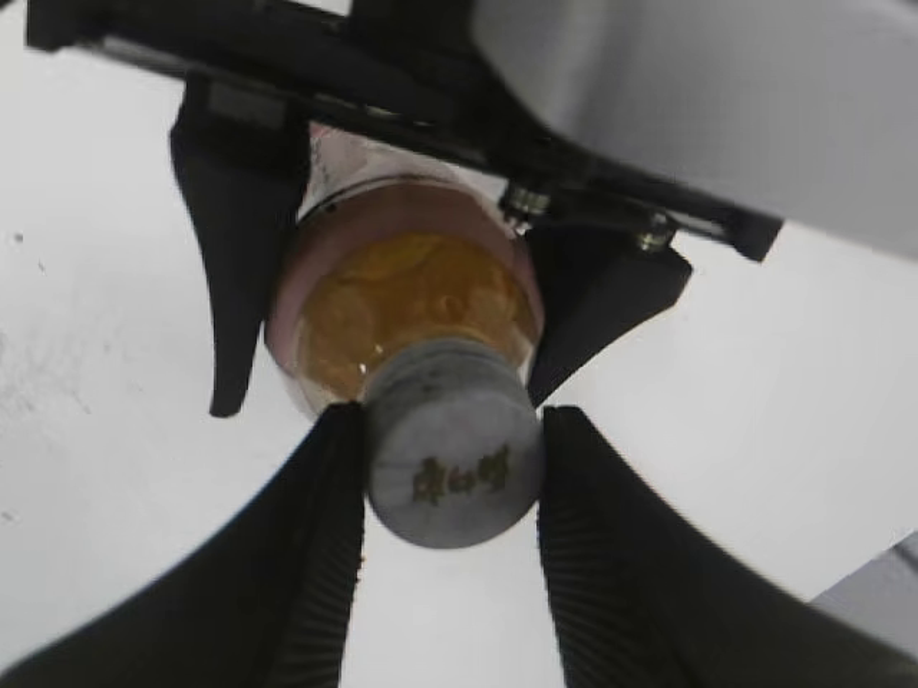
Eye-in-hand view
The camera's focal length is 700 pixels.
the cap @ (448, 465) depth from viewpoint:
9.6 centimetres
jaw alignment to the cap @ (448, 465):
left 0.1 centimetres, then up 1.5 centimetres
